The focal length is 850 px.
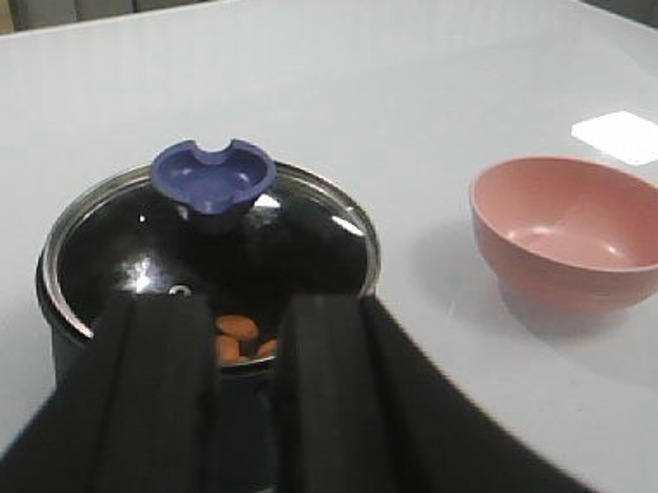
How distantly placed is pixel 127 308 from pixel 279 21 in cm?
88.9

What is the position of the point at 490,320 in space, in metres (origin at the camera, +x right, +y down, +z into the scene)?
(0.098, 0.045, 0.543)

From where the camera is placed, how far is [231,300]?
18.73 inches

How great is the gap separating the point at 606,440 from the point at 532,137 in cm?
34.4

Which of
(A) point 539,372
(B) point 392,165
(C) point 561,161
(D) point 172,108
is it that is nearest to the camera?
(A) point 539,372

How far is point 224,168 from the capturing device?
0.42 m

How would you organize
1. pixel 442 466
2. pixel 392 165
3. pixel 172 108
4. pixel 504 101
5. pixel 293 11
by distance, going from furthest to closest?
1. pixel 293 11
2. pixel 504 101
3. pixel 172 108
4. pixel 392 165
5. pixel 442 466

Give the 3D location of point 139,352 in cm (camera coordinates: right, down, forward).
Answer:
(-2.1, 1.2, 9.6)

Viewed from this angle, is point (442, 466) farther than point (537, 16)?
No

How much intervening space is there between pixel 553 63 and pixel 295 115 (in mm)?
310

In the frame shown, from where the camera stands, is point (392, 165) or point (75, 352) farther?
point (392, 165)

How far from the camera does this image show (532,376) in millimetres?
508

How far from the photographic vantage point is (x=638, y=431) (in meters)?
0.48

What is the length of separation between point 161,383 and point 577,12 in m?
1.04

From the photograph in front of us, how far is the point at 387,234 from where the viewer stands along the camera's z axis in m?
0.61

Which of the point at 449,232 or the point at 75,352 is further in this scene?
the point at 449,232

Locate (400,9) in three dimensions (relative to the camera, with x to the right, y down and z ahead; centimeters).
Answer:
(8.7, -28.5, 101.0)

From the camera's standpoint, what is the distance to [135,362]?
0.09 metres

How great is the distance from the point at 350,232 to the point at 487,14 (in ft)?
2.12

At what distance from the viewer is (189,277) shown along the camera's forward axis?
0.48 metres

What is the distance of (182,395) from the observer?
3.58 inches

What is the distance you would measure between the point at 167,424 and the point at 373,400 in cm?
2.5

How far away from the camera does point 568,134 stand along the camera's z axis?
0.77 m
